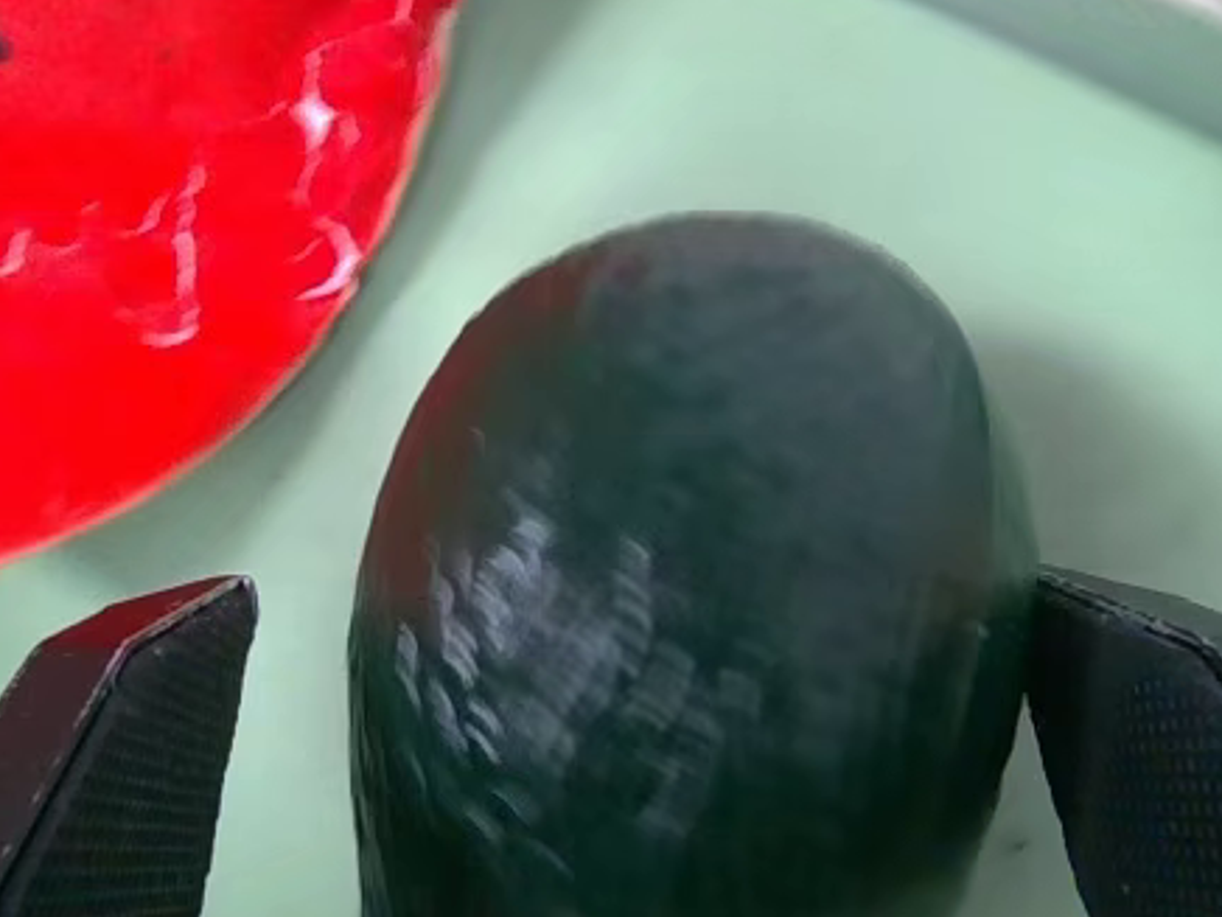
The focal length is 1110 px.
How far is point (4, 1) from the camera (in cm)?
11.7
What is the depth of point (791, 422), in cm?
8.1
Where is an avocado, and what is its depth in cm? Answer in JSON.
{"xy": [688, 629], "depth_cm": 7.7}
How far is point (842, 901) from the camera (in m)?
0.078
